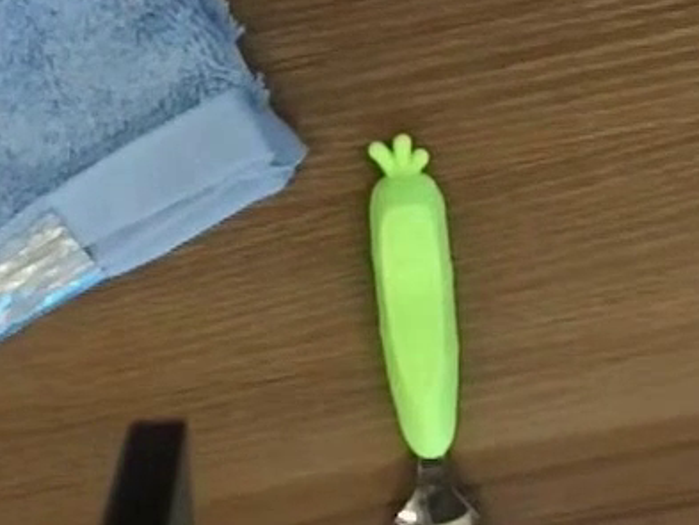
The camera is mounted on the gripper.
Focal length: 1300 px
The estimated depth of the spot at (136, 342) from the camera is 15 inches.
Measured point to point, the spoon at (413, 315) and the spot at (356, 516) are 3 inches apart.
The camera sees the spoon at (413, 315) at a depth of 14 inches.
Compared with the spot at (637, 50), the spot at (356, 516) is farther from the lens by 2 inches.
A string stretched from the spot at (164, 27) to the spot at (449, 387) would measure 5 inches.
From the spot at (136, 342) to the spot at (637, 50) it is 6 inches.
